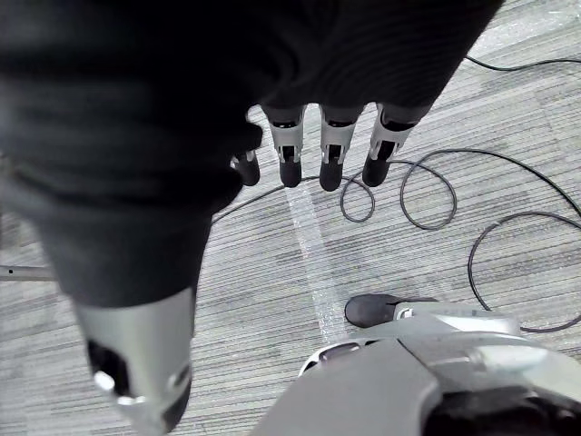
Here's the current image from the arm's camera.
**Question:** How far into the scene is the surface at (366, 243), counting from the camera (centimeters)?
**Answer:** It's roughly 57.8 cm from the lens.

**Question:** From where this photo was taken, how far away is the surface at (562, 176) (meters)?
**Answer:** I'd estimate 0.508 m.

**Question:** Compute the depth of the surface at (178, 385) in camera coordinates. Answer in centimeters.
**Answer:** Depth: 7.6 cm.

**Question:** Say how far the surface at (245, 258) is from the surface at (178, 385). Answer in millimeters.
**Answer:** roughly 568 mm

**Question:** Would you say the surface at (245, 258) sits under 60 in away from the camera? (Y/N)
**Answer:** Y

